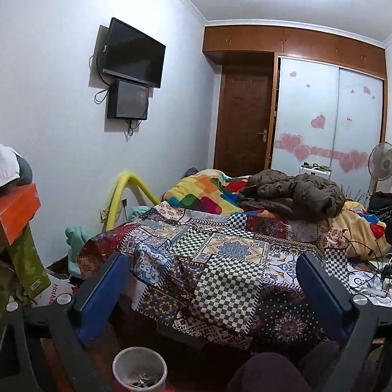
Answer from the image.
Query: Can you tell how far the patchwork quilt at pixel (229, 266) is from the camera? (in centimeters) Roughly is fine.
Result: 68cm.
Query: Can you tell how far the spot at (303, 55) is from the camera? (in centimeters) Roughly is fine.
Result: 196cm.
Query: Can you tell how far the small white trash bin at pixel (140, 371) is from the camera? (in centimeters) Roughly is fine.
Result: 61cm.
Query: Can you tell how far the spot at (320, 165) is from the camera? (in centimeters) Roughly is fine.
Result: 212cm.
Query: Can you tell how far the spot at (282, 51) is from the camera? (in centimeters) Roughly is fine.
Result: 205cm.
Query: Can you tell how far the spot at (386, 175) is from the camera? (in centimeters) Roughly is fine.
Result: 155cm.
